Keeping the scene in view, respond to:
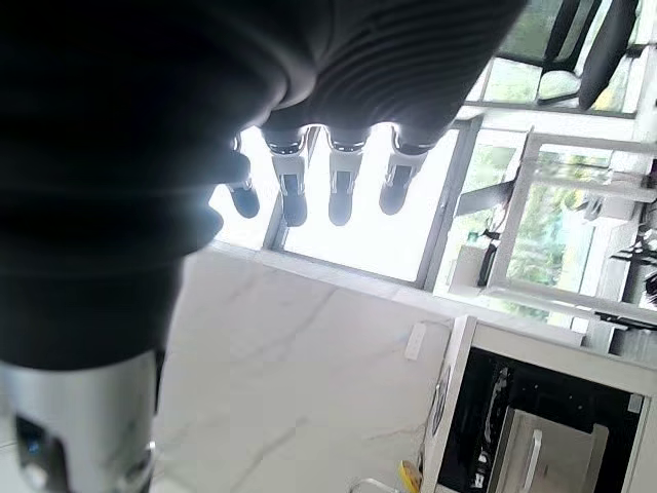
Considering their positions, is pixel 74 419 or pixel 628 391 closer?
pixel 74 419

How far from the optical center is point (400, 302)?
167.8cm

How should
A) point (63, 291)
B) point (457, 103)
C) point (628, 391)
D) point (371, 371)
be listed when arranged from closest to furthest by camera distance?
point (63, 291) → point (457, 103) → point (628, 391) → point (371, 371)

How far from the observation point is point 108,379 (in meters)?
0.070

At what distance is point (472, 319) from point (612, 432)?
54.4 cm

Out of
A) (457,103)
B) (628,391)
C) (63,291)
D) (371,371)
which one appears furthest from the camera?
(371,371)

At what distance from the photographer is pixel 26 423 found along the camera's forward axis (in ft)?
0.220

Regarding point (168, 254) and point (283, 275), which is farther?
point (283, 275)

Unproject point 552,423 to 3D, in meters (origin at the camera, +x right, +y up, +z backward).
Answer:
(0.693, -0.467, -0.937)

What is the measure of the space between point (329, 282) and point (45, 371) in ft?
5.709

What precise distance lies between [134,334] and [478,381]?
1.394 meters

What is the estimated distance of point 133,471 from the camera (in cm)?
7.8

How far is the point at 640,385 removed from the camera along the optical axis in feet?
3.506

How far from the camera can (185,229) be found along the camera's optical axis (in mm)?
64

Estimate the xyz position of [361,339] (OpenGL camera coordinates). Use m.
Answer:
(0.253, -0.401, -1.678)

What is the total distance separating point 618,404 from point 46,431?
5.017 ft

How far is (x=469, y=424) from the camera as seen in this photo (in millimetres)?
1196

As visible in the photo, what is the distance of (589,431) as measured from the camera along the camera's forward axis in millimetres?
928

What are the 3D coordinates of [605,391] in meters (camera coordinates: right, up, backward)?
(0.975, -0.434, -1.076)

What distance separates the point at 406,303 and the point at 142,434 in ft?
5.516

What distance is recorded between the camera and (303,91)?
0.228 ft

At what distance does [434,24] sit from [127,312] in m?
0.079

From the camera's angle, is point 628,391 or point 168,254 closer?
point 168,254
